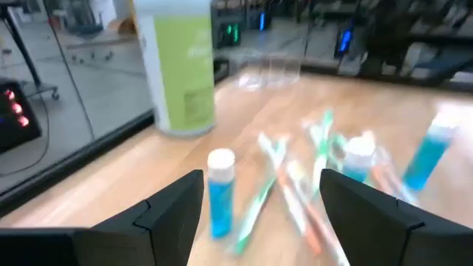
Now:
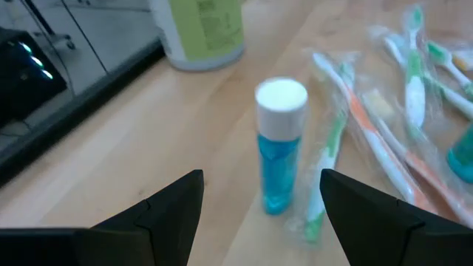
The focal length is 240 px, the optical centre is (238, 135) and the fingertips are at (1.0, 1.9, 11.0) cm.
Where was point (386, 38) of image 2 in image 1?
[310, 128]
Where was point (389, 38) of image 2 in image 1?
[313, 128]
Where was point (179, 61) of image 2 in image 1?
[165, 129]
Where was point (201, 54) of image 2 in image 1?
[182, 126]
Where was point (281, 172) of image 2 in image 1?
[221, 210]
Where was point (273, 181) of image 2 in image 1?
[217, 214]
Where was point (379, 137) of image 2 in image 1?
[291, 192]
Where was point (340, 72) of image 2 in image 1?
[275, 148]
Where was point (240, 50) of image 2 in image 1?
[210, 126]
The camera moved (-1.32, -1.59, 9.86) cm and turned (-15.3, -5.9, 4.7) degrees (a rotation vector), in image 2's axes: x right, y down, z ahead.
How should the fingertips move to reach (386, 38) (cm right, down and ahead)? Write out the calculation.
In image 1: (310, 128)
Lens distortion: small
Corrected for the turn = (310, 128) rotated by (15.3, 5.9, -4.7) degrees = (339, 53)
Parallax in x = 339 - 386 = -47 px
Pixels from centre = 339 - 238 = 101 px
Depth = (focal length * move right - pixels from centre * move ahead) / parallax = (240 * (-1.32) - 101 * 9.86) / (-47) = (-316.8 - 995.86) / (-47) = -1312.66 / (-47) = 27.9 cm
Right of the camera: about 17.4 cm
Down from the camera: about -11.4 cm
From the fingertips = (right, down, depth) - fingertips = (17.4, -11.4, 27.9) - (1.0, 1.9, 11.0) = (16.4, -13.3, 16.9) cm
Would the fingertips close on that exact spot? no
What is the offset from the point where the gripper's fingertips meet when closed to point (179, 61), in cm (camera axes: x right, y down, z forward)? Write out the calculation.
In image 1: (165, 129)
Lens distortion: small
Corrected for the turn = (165, 129) rotated by (15.3, 5.9, -4.7) degrees = (186, 69)
Parallax in y = 69 - 61 = 8 px, too small to triangulate
Depth by eye: about 28.5 cm
Right of the camera = (x - centre x) * depth / focal length = (179 - 238) * 28.5 / 240 = -7.0 cm
Down from the camera = (y - centre y) * depth / focal length = (61 - 135) * 28.5 / 240 = -8.8 cm
From the fingertips = (right, down, depth) - fingertips = (-7.0, -8.8, 28.5) - (1.0, 1.9, 11.0) = (-8.0, -10.7, 17.5) cm
Would the fingertips close on that exact spot? no
